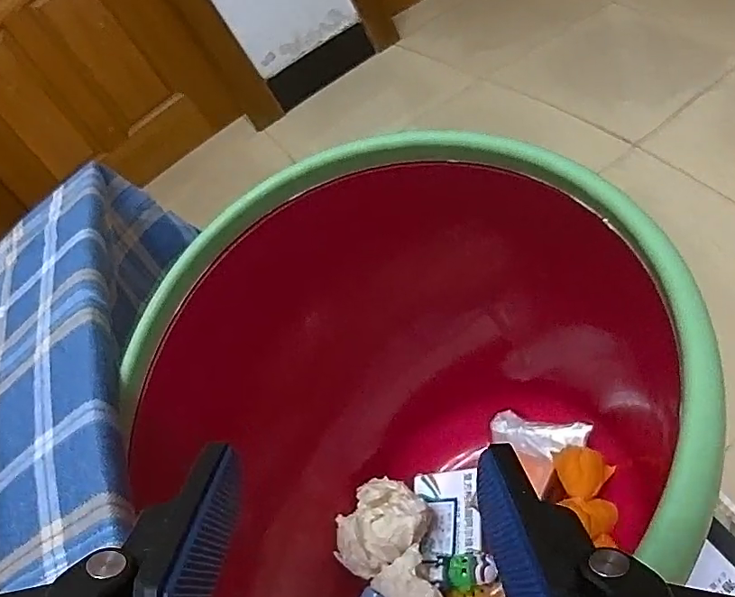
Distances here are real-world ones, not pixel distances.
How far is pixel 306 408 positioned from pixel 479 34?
144.2 cm

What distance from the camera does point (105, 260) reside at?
0.299 meters

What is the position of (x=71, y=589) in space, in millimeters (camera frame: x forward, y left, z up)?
(64, 43, -42)

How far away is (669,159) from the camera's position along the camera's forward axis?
0.875 m

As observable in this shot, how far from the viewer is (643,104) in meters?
0.997

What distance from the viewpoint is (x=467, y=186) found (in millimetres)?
233

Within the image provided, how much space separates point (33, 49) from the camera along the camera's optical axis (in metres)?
1.348

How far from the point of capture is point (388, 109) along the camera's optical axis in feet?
4.531

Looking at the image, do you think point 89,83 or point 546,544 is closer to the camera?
point 546,544

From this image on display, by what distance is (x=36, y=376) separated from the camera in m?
0.237

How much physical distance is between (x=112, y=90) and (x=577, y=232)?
1719mm

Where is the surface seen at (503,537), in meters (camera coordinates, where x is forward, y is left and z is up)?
(0.091, -0.024, -0.042)

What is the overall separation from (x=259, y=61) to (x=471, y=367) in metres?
1.422

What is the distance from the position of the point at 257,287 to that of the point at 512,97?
109.1 cm

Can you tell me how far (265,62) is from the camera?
151.5cm

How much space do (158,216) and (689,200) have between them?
31.45 inches

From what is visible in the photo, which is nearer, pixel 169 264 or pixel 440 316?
pixel 440 316

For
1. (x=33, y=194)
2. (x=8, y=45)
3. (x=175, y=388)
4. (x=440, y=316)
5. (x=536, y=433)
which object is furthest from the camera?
(x=33, y=194)

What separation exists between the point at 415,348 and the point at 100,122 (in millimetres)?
1639

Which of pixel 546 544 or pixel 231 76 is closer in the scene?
pixel 546 544

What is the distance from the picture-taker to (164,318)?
25.3 cm

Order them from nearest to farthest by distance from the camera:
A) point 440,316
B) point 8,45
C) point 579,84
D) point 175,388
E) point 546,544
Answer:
point 546,544 < point 175,388 < point 440,316 < point 579,84 < point 8,45

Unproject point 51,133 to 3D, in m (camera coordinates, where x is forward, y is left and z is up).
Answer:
(1.522, 1.004, 0.531)
